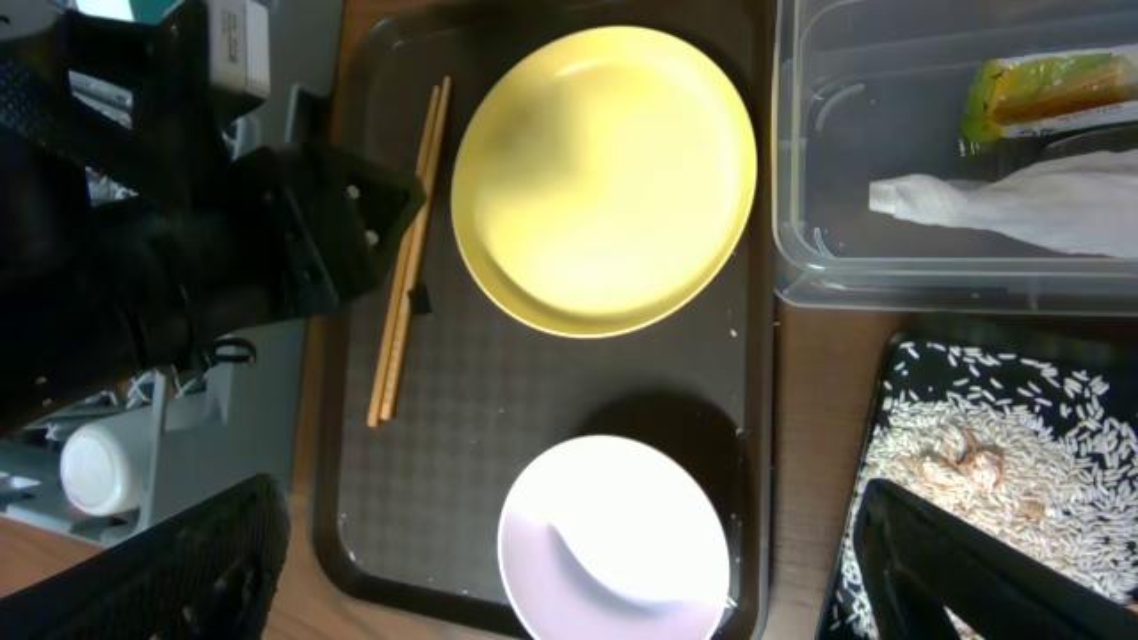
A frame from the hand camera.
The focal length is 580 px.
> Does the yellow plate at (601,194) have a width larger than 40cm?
no
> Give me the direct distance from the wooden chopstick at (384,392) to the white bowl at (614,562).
approximately 18.6cm
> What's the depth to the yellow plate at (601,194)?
approximately 35.1cm
